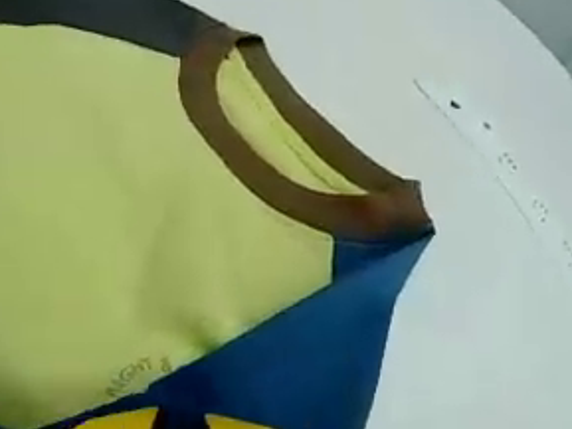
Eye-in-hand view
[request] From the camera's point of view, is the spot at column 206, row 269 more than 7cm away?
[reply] yes
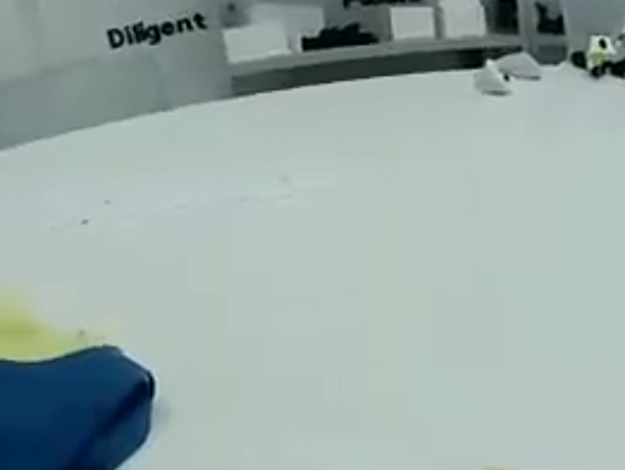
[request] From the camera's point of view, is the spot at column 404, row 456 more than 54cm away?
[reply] no
